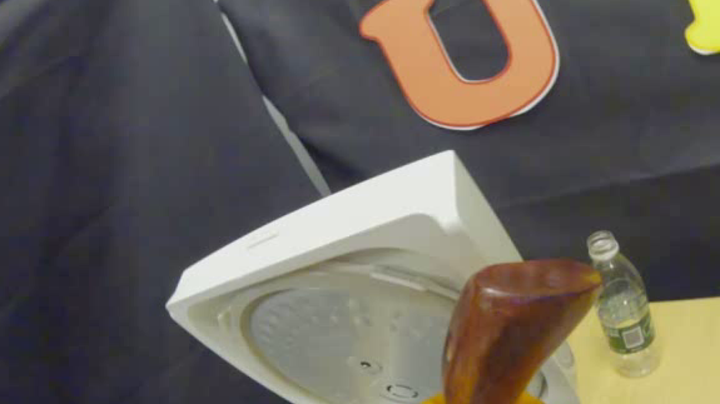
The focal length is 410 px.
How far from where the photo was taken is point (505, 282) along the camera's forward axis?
0.077 m

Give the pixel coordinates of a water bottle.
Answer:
[622,309]

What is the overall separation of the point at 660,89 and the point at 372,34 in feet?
1.465

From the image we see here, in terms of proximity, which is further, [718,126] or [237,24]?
[237,24]

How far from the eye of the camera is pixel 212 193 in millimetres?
789

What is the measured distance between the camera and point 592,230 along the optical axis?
54.4cm

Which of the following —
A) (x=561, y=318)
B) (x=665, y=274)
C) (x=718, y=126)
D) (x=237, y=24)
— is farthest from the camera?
(x=237, y=24)

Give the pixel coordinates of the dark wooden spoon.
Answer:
[505,325]

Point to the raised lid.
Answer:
(343, 300)

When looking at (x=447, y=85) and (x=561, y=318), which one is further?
(x=447, y=85)

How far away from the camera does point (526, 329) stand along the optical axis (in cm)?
7.2

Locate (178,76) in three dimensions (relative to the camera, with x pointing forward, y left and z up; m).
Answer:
(0.732, 0.391, 0.289)

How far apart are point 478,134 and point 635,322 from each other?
393 mm

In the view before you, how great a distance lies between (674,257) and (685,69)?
0.327 metres

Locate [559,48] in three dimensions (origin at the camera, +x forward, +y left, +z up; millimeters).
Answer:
(478, -261, 255)

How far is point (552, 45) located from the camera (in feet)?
1.579

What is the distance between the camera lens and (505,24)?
50.7 cm

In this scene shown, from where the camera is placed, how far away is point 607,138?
0.483 meters

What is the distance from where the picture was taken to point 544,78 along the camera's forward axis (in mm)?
507

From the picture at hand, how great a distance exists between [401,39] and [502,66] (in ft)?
0.558
